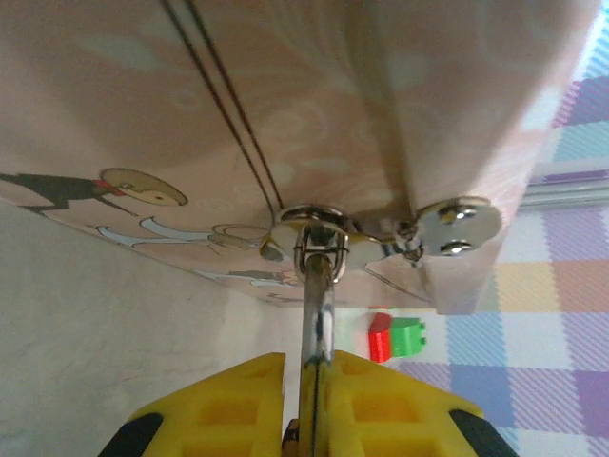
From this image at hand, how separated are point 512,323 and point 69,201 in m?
0.699

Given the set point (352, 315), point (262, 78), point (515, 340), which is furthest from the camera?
point (515, 340)

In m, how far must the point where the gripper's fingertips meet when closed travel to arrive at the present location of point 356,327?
0.246

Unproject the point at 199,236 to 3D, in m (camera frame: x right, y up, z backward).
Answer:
(-0.023, -0.002, -0.084)

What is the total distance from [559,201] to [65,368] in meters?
0.778

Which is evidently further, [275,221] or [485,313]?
[485,313]

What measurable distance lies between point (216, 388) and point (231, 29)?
62mm

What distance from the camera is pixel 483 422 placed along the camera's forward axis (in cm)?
6.0

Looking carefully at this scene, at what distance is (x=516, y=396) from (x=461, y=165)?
66.4cm

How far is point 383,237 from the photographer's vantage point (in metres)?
0.078

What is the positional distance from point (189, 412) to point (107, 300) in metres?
0.038

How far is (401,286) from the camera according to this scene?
0.125m

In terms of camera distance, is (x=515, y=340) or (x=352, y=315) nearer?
(x=352, y=315)

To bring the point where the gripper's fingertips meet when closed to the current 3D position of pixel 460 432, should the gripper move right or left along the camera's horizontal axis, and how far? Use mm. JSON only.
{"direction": "right", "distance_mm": 24}

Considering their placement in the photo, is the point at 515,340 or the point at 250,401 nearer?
the point at 250,401

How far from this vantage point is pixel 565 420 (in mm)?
541

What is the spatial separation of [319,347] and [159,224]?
41 millimetres

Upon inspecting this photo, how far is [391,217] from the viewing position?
0.229 ft

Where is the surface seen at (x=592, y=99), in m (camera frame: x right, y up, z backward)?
(0.389, 0.173, -0.490)

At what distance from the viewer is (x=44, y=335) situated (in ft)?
0.239

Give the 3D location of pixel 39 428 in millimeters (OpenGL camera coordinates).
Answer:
(-50, -38, -71)

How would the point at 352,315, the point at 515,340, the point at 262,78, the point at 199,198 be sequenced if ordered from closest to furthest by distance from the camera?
the point at 262,78 < the point at 199,198 < the point at 352,315 < the point at 515,340

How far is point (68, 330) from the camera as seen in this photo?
78mm

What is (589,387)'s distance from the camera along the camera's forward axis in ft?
1.798

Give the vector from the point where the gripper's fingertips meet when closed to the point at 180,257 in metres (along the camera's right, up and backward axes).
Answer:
(-0.033, 0.028, -0.007)

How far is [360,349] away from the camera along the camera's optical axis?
1.098 feet

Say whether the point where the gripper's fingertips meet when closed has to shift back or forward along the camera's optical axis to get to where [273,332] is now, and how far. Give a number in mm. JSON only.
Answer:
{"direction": "forward", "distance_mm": 78}
